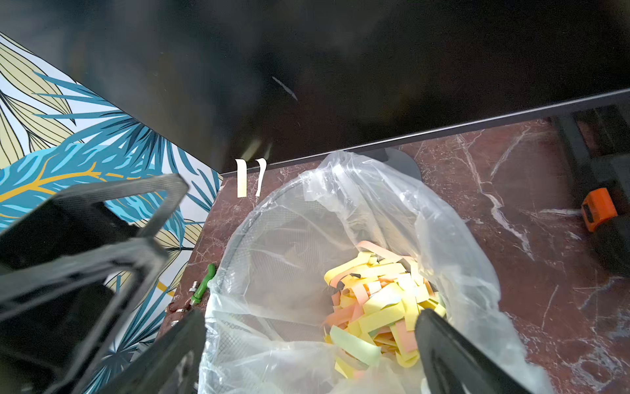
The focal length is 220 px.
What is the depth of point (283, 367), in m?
0.22
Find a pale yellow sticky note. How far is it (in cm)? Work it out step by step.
Position in the image: (370, 322)
Endpoints: (360, 326), (404, 309)
Size in the image = sqrt((404 - 360)^2 + (326 - 309)^2) = 47 px
Real size: about 6.8 cm
Depth = focal length * real size / size in the image = 220 * 6.8 / 47 = 31.8 cm
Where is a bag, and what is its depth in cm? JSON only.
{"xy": [351, 201], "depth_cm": 23.0}
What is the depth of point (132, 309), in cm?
10.6
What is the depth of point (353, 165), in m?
0.21
